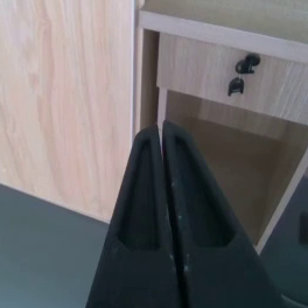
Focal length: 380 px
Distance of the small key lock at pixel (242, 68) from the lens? about 57.5 cm
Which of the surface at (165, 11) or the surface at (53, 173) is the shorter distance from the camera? the surface at (165, 11)
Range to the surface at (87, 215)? about 102.9 cm
